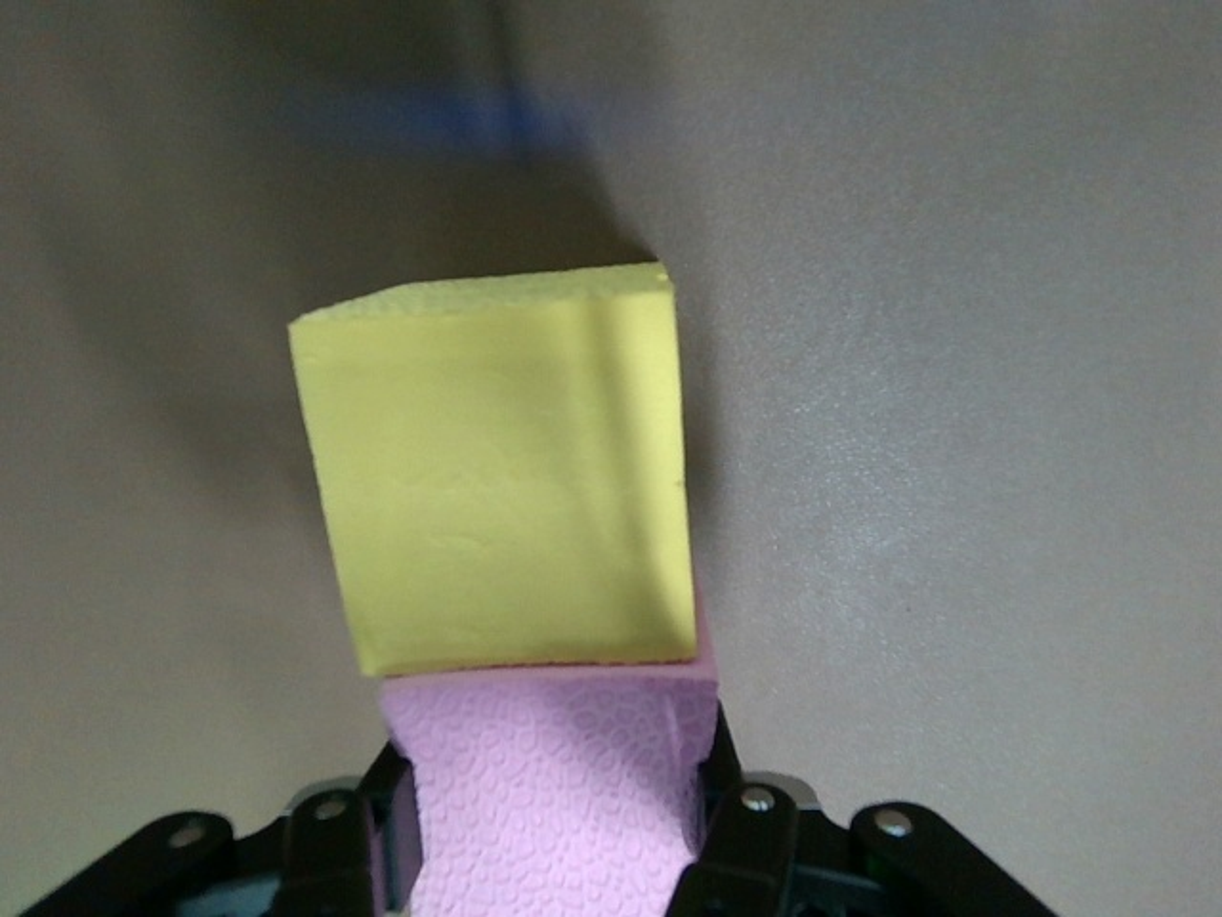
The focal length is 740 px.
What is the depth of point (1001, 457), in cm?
17.2
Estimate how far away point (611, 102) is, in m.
0.152
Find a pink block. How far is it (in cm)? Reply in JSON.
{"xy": [554, 784], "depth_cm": 12.5}
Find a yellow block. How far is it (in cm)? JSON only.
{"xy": [501, 474], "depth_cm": 11.3}
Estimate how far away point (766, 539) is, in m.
0.180
